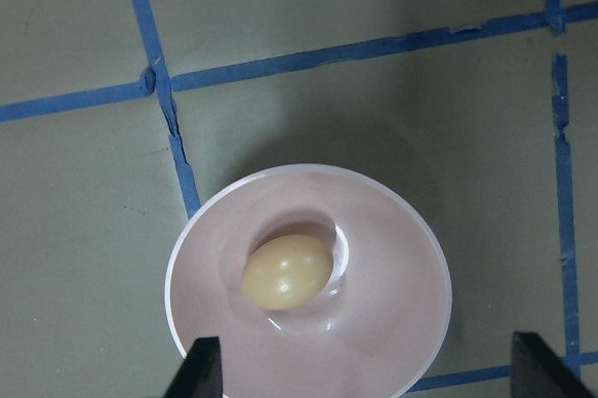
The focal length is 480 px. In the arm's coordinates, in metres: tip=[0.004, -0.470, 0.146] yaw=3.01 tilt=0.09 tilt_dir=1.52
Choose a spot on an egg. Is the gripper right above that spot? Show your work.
Egg: at (286, 273)
Where the gripper would land: (345, 221)
Gap right in the picture: about -0.036 m
Gap up in the picture: about -0.021 m
Picture right, in the arm's axes = (cos(yaw), sin(yaw)) = (cos(3.01), sin(3.01)) = (-0.991, 0.131)
Picture up, in the arm's axes = (-sin(yaw), cos(yaw)) = (-0.131, -0.991)
Move = gap right * picture right + gap up * picture up = -0.036 * (-0.991, 0.131) + (-0.021) * (-0.131, -0.991) = (0.038, 0.016) m
Goal = tip + move = (0.004, -0.470) + (0.038, 0.016) = (0.042, -0.454) m
Length of the move = sqrt(0.038^2 + 0.016^2) = 0.041 m
Lined up (within 0.02 m)? 0.041 >= 0.02, so no
